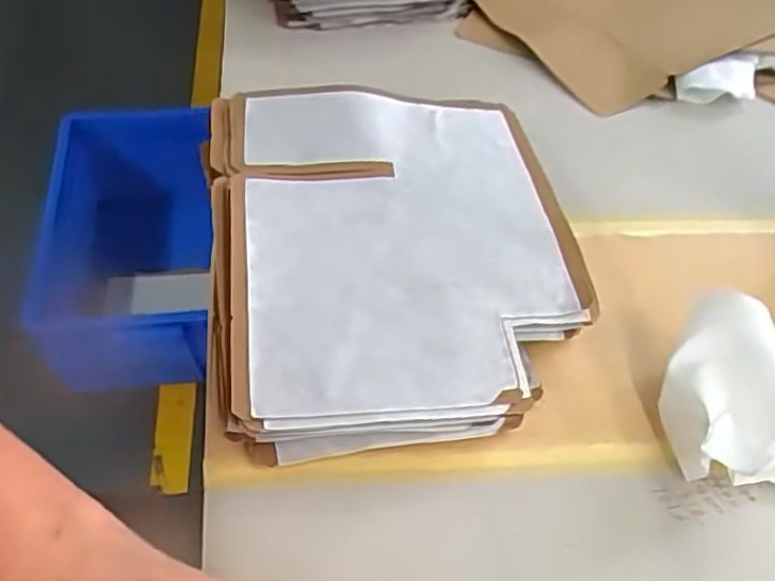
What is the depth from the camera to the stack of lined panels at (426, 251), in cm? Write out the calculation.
Edges: (208, 309), (598, 309)
Physical size parallel to the image plane ≈ 23.3 cm
Apparent size = 598 - 208 = 390 px
Focal length ≈ 720 px
Depth = focal length * physical size / apparent size = 720 * 23.3 / 390 = 43.0 cm
